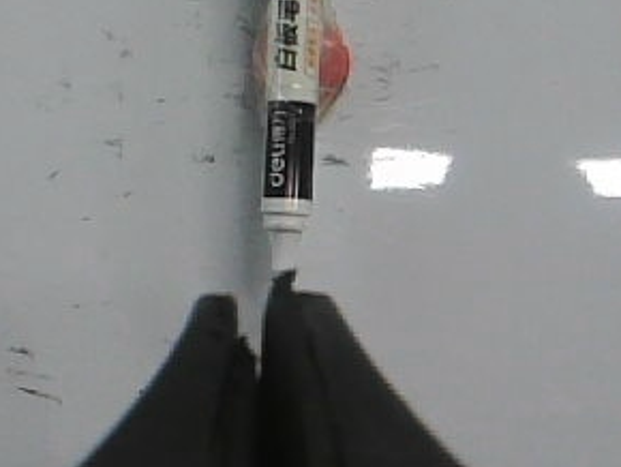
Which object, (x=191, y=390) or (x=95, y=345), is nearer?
(x=191, y=390)

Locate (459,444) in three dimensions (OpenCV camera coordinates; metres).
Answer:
(0.044, 0.063, 0.326)

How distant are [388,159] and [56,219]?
10.3cm

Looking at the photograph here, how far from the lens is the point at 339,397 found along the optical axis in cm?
9.4

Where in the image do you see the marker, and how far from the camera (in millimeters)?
(294, 52), 295 millimeters

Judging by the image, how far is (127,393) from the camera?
31.9 centimetres

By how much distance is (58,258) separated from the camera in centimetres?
31.9

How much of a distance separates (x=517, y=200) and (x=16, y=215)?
153 mm

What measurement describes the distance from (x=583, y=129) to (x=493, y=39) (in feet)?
0.127

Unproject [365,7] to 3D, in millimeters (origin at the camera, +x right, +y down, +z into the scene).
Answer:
(17, -70, 322)

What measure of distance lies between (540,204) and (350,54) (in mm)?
74

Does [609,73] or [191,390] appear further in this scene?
[609,73]

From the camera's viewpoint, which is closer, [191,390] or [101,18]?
[191,390]

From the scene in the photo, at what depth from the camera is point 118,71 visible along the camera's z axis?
319 mm

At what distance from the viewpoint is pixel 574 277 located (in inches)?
12.80

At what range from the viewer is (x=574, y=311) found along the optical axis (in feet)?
1.068

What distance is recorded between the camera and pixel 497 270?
0.324m

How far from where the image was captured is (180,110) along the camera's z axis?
12.59 inches
